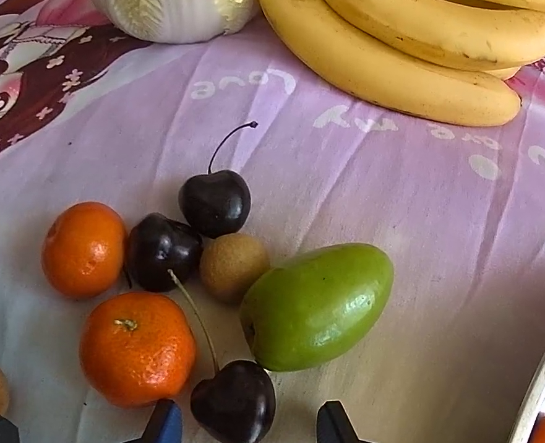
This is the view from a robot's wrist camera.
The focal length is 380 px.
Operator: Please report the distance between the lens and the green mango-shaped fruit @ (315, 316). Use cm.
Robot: 11.2 cm
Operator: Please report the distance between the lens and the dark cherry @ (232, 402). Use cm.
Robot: 10.7 cm
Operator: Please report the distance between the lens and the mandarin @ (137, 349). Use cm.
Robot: 10.5 cm
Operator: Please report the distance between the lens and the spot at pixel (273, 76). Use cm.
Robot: 20.4 cm
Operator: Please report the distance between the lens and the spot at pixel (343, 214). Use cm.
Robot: 16.2 cm
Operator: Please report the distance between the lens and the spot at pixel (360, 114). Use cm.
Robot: 19.8 cm
